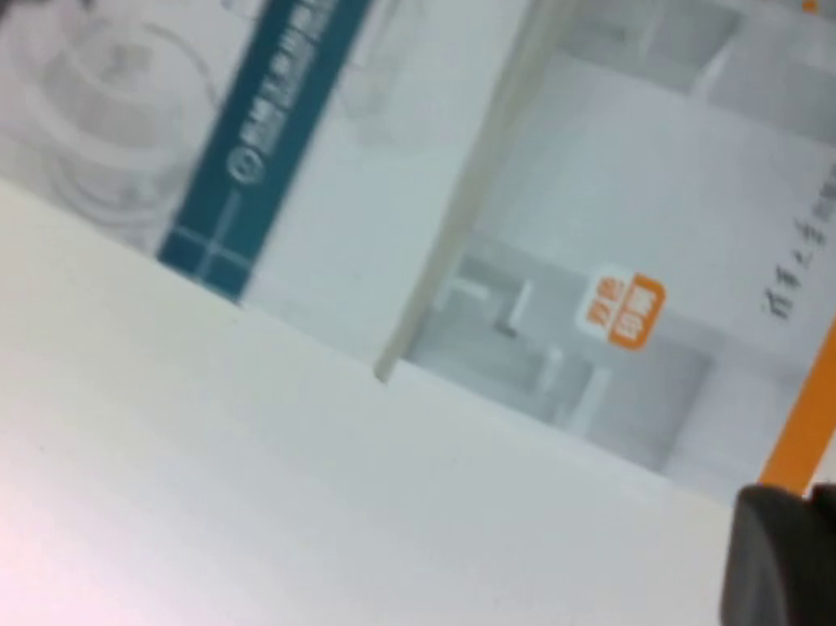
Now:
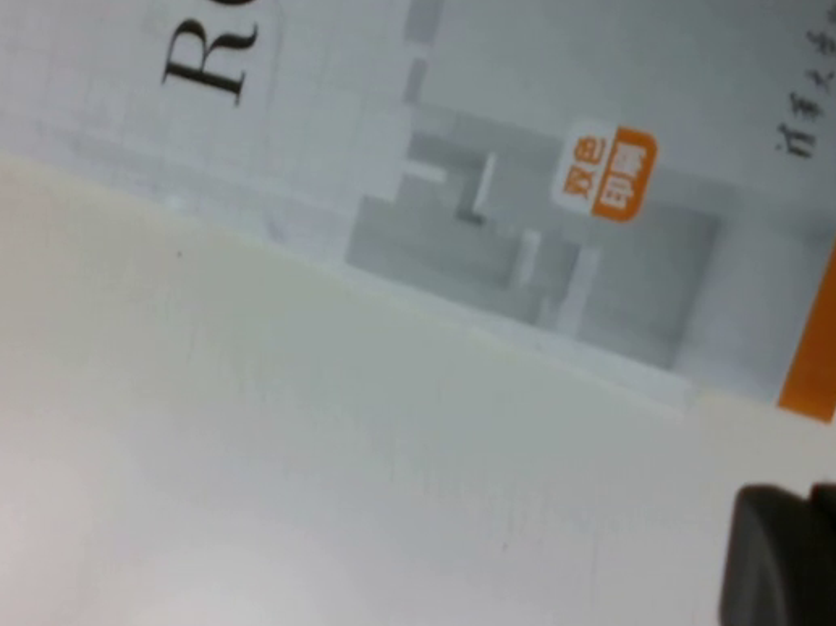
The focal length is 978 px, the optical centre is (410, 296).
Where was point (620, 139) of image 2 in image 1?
[636, 284]
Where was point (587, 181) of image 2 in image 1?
[606, 314]
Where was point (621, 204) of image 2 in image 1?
[632, 335]
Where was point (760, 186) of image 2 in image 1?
[746, 336]
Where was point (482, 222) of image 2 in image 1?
[515, 335]
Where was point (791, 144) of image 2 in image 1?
[773, 306]
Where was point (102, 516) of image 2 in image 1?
[138, 541]
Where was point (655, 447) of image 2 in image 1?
[634, 529]
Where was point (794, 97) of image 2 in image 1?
[779, 270]
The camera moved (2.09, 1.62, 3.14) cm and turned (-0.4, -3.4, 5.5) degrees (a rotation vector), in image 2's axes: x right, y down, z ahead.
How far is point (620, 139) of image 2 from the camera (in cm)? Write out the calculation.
Match in image 1: (636, 284)
Lens distortion: small
Corrected for the turn = (636, 284) rotated by (0.4, 3.4, -5.5) degrees = (695, 252)
Shift in y = 252 - 139 = 113 px
Pixels from centre = 252 - 296 = -44 px
Depth = (focal length × move down - pixels from centre × move ahead) / shift = (978 × 1.62 - (-44) × 3.14) / 113 = (1584.36 - (-138.16)) / 113 = 1722.52 / 113 = 15.2 cm
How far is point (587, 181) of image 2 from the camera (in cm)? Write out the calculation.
Match in image 1: (606, 314)
Lens distortion: small
Corrected for the turn = (606, 314) rotated by (0.4, 3.4, -5.5) degrees = (668, 285)
Shift in y = 285 - 181 = 104 px
Pixels from centre = 285 - 296 = -11 px
Depth = (focal length × move down - pixels from centre × move ahead) / shift = (978 × 1.62 - (-11) × 3.14) / 104 = (1584.36 - (-34.54)) / 104 = 1618.9 / 104 = 15.6 cm
